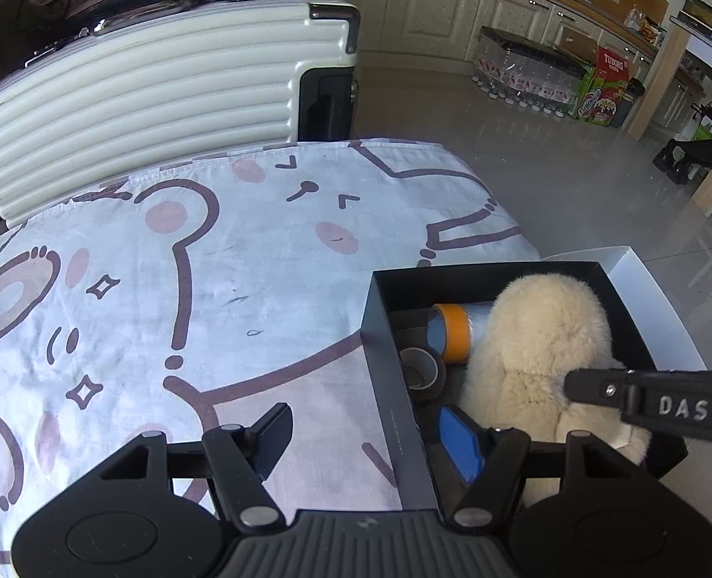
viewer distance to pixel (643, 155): 1164mm
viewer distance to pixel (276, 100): 358mm
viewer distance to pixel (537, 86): 1027mm
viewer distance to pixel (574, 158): 925mm
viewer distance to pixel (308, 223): 330mm
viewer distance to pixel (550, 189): 764mm
